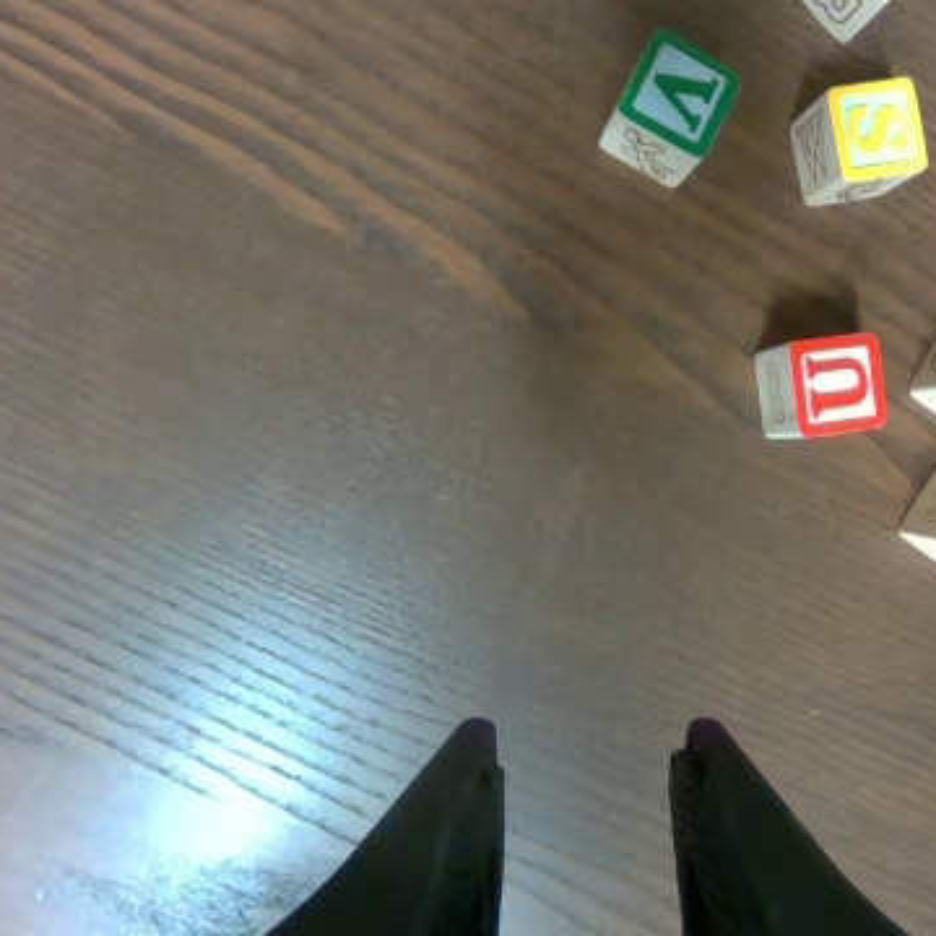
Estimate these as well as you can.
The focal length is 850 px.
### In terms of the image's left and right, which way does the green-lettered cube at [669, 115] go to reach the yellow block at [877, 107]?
Right

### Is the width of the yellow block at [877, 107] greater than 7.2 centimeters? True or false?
False

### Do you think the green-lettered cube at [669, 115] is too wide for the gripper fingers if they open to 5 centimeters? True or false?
False

